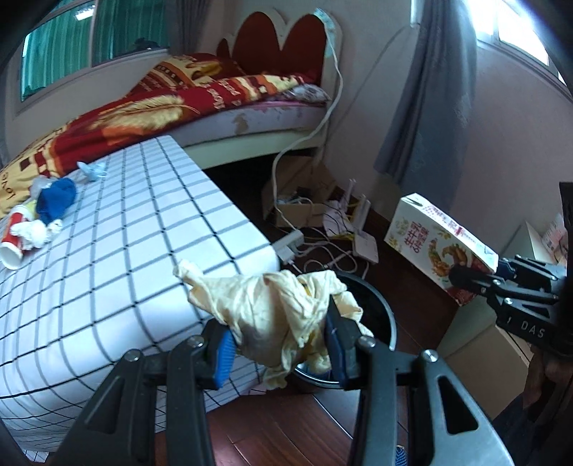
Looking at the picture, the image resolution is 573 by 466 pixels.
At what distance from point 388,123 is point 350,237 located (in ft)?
1.61

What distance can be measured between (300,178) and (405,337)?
0.82m

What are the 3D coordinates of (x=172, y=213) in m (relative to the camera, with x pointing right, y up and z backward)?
(-0.123, 0.035, -0.226)

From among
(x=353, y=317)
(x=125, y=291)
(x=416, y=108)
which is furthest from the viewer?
(x=416, y=108)

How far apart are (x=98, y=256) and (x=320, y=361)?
0.757 feet

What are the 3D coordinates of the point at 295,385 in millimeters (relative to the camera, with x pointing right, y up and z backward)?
(38, -359, -470)

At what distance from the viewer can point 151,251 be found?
0.18 meters

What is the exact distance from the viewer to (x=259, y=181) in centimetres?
110.1

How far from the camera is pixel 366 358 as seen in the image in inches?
2.66

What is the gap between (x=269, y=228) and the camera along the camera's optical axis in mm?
885

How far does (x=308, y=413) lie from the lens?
16.47 inches

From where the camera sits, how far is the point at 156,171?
12.20 inches

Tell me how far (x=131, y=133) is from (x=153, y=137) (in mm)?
69

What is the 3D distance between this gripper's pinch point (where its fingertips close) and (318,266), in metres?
0.64

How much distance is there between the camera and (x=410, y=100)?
1.506 ft

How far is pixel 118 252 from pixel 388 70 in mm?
970

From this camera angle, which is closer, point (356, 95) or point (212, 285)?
point (212, 285)

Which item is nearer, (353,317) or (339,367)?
(339,367)

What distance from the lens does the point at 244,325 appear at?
8.4 centimetres

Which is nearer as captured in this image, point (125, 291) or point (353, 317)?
point (353, 317)

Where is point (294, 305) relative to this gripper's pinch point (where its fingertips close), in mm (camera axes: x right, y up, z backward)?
(6, 7, 34)

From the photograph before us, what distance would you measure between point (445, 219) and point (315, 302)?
144mm

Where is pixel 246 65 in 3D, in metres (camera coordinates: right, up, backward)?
(-0.224, 1.176, -1.075)

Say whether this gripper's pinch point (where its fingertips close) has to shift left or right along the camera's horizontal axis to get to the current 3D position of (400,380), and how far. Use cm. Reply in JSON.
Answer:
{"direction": "right", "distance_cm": 4.5}

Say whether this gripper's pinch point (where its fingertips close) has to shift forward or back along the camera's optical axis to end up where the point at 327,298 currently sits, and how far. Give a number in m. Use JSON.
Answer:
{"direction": "back", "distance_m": 0.024}

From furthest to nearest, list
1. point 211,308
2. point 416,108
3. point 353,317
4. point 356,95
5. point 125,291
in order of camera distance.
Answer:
point 356,95, point 416,108, point 125,291, point 353,317, point 211,308

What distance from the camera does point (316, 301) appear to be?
0.10 metres
